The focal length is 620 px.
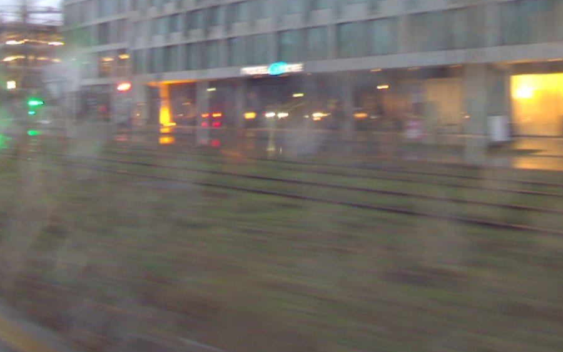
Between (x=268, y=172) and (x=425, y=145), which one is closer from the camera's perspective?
(x=268, y=172)

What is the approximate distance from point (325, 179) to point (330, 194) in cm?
203

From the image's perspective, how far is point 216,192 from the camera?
9426mm

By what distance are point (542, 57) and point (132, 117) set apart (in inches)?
1517

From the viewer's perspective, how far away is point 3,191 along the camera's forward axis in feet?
32.1

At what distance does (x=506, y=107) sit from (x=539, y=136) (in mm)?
2362

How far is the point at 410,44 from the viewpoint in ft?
131

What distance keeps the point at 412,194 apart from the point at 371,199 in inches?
40.6

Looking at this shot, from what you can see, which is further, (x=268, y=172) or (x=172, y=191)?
(x=268, y=172)

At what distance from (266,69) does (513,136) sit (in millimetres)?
22971

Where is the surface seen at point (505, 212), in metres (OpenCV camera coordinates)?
(2.75, 0.42, 8.19)

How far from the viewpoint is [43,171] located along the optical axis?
1259 centimetres

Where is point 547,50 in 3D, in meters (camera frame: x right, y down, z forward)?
(13.95, -6.53, 34.03)

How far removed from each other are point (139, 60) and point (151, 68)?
1.55 meters

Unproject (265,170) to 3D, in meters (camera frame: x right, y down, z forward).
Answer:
(-0.36, -0.11, 13.22)

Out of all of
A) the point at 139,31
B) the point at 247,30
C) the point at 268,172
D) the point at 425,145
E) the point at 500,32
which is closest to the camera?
the point at 268,172

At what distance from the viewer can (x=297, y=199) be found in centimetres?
902

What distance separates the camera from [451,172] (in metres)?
13.5

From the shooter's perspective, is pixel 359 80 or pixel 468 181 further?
pixel 359 80

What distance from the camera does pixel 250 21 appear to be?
162 ft

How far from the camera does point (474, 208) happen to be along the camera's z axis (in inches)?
332

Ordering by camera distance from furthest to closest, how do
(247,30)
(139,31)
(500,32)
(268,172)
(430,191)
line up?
(139,31) → (247,30) → (500,32) → (268,172) → (430,191)

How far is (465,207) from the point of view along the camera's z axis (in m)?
8.48
